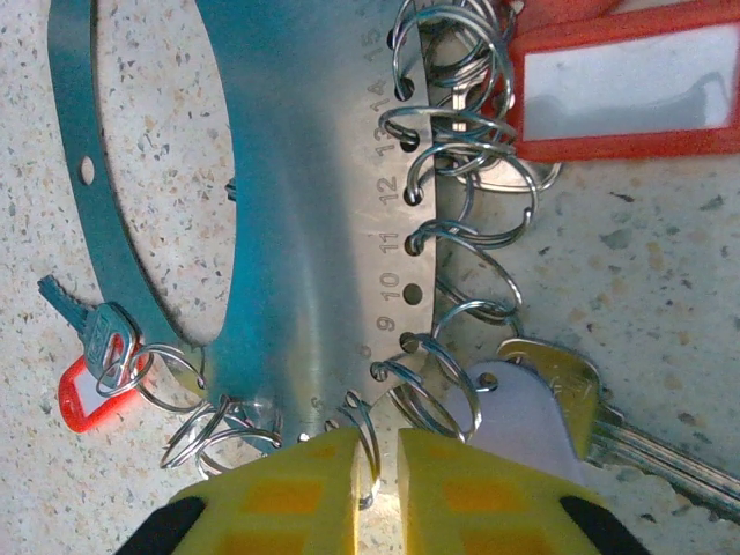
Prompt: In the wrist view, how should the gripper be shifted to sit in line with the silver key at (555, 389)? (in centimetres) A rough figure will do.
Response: 3 right; 2 up

